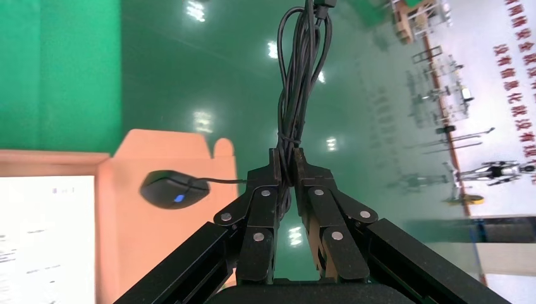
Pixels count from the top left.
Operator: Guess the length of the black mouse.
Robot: about 10.8 cm
